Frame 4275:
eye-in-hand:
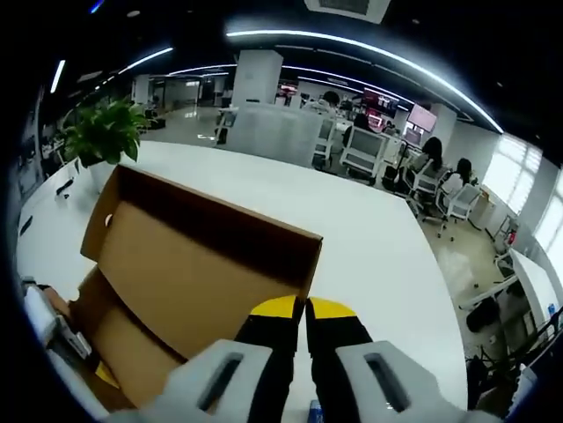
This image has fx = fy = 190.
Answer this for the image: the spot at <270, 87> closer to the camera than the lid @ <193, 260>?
no

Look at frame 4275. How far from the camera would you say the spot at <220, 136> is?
3.00 meters.

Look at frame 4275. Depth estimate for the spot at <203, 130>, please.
Estimated at 3.54 meters.

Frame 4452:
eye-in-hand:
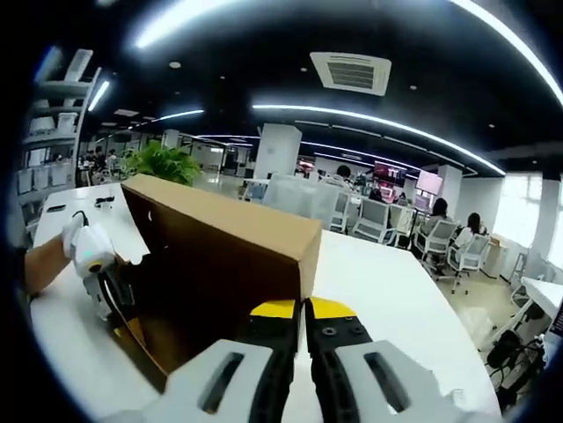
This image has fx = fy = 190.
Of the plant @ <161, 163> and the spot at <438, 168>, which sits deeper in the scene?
The spot at <438, 168> is farther.

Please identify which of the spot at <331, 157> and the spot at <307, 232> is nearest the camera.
The spot at <307, 232> is closer to the camera.

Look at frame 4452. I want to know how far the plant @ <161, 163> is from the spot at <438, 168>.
6.01 meters or so.

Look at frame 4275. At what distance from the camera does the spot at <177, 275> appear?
I'd say 0.15 meters.

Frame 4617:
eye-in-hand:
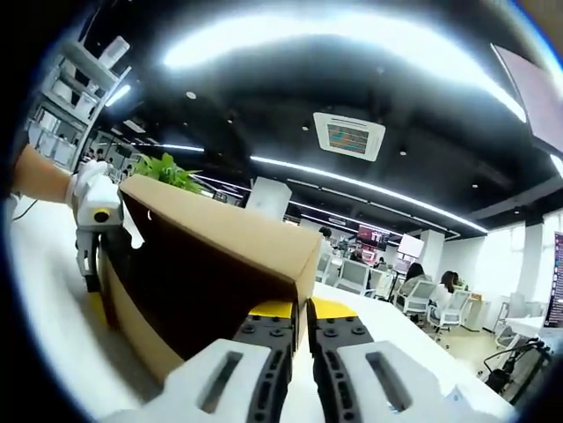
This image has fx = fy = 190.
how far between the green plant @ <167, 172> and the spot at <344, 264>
That's roughly 2.44 meters.

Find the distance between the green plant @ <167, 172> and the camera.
It's roughly 0.61 meters from the lens.

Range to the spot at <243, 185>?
It's roughly 4.72 meters from the lens.

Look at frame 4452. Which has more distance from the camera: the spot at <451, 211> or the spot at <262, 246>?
The spot at <451, 211> is the more distant one.

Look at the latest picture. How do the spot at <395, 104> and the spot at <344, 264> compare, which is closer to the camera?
Pretty sure it's the spot at <395, 104>.

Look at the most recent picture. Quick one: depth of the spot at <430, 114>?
It's 1.52 meters away.

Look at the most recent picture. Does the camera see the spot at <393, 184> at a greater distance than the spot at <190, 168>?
no

